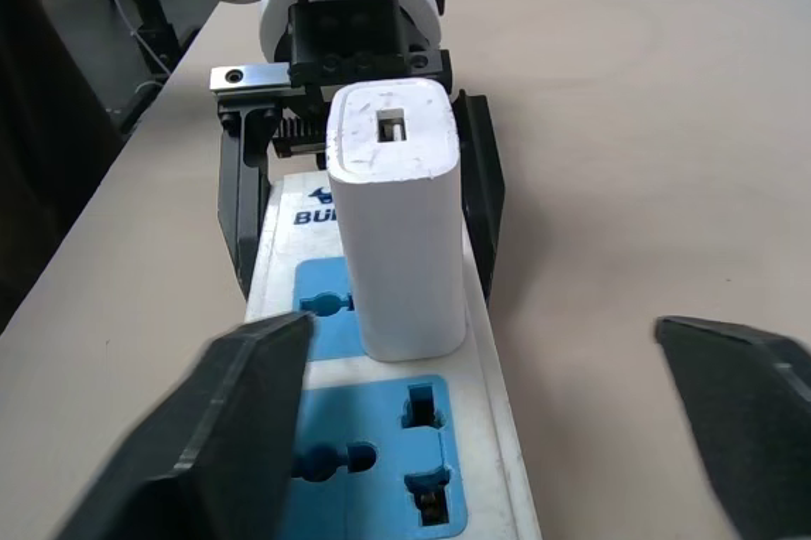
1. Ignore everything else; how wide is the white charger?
~2.3cm
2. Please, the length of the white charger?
~6.0cm
